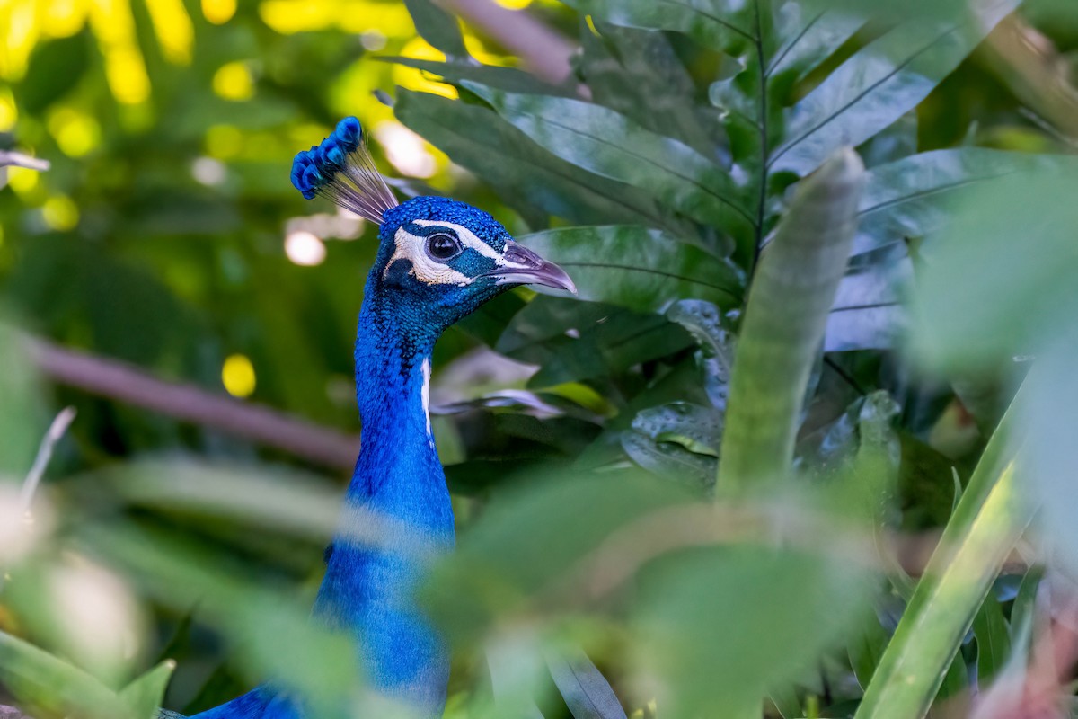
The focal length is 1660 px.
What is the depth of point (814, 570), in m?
0.746
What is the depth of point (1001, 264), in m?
0.718
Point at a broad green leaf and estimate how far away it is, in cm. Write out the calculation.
Pixel: (789, 324)
Endpoints: (737, 486), (837, 153)
Size in the image = sqrt((837 - 737)^2 + (486 - 153)^2) = 348 px
Actual size ≈ 19.0 cm
Depth = focal length * actual size / size in the image = 1660 * 19.0 / 348 = 90.6 cm
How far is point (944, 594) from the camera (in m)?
1.059
